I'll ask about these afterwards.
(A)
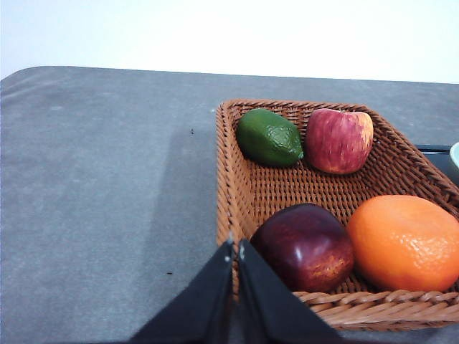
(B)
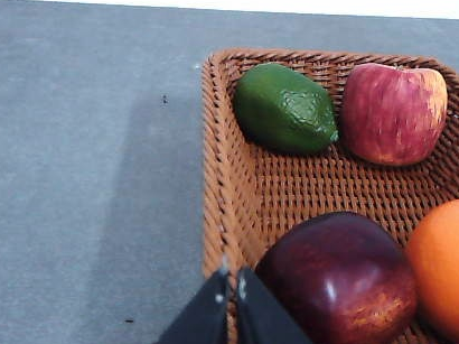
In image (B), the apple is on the right.
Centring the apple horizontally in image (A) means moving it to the left.
